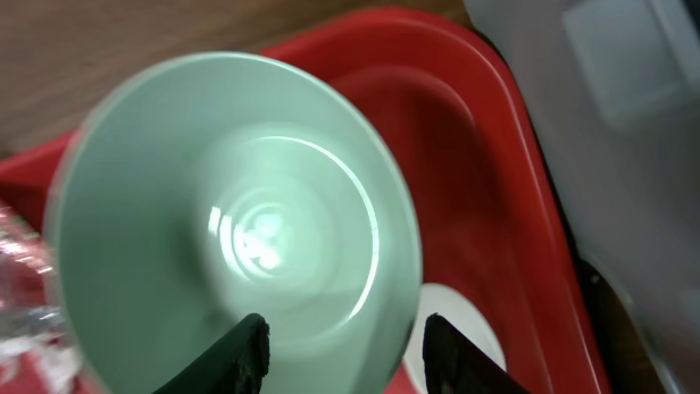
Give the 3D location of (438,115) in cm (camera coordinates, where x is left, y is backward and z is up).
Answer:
(-3.3, -14.0, 3.1)

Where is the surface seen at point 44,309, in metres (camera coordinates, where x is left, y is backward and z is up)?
(0.142, -0.168, -0.052)

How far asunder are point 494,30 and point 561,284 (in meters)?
0.085

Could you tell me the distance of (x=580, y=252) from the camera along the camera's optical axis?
11.8cm

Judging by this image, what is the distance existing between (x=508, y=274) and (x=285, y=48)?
0.119 m

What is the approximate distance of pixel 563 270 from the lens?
11.7cm

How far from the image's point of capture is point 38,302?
167 millimetres

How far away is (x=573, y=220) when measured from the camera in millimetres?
115

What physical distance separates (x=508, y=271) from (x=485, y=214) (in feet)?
0.074

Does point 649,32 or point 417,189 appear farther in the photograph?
point 417,189

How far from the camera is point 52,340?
0.173 meters

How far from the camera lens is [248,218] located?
0.147m

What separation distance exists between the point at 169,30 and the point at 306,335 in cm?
15.0

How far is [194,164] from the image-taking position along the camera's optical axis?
0.141 meters

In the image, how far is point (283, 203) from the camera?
14.3cm

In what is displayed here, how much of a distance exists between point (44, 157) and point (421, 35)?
0.571ft

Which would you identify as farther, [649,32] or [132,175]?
[132,175]

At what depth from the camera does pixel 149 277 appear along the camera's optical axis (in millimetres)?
142

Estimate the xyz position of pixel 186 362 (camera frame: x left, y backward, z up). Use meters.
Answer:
(0.062, -0.138, -0.063)

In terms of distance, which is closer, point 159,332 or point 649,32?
point 649,32

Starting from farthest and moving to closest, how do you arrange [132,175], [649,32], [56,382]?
[56,382], [132,175], [649,32]

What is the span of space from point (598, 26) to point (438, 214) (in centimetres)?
7.9

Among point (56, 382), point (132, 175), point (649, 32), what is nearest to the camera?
point (649, 32)
